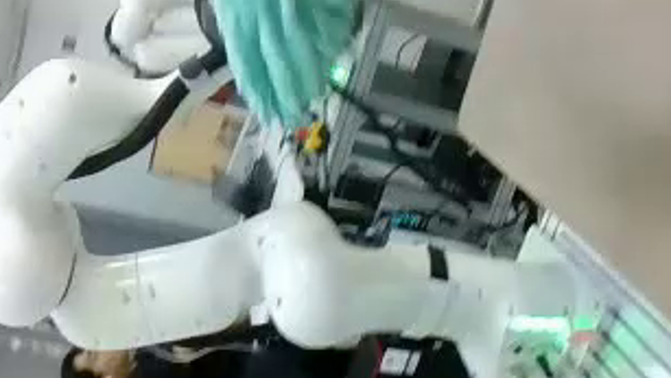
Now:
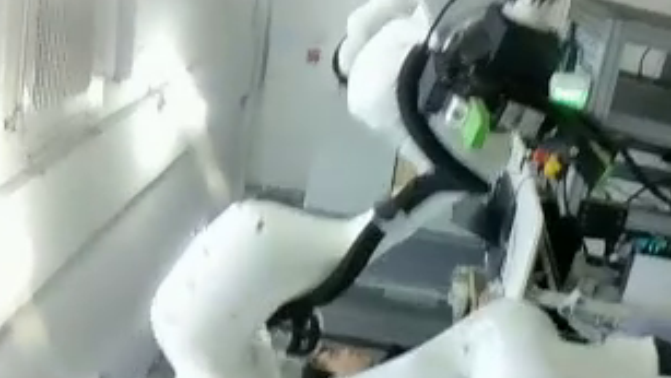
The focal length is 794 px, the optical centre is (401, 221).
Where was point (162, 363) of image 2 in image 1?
out of view
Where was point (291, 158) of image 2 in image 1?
hidden
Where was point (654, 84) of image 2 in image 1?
[410, 75]
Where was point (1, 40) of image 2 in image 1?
out of view
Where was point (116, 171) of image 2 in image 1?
out of view
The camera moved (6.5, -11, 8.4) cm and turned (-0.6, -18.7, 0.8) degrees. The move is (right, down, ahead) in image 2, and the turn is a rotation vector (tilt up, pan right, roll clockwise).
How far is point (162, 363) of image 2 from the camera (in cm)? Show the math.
In image 1: out of view, so can't triangulate
Estimated depth ≈ 413.0 cm
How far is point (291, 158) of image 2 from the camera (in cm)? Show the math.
In image 1: hidden, so can't triangulate
Estimated depth ≈ 607.3 cm
